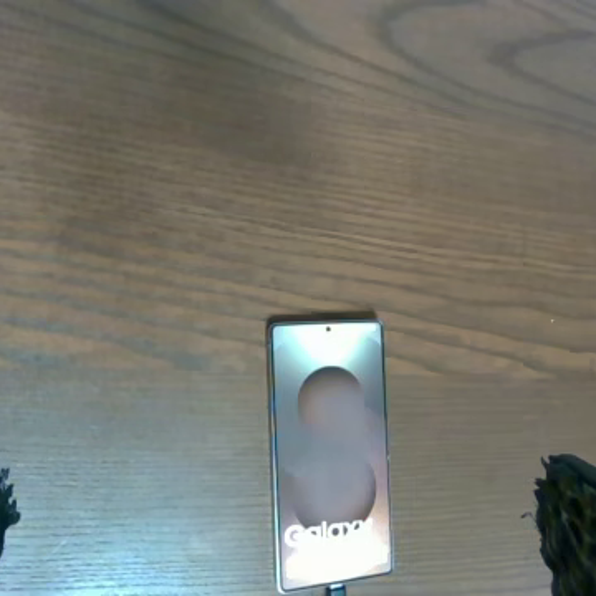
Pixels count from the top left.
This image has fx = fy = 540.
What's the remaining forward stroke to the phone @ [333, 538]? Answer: 16.0 cm
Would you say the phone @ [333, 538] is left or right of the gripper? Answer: Right
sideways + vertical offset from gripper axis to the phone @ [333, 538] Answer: 4.4 cm right, 20.5 cm down
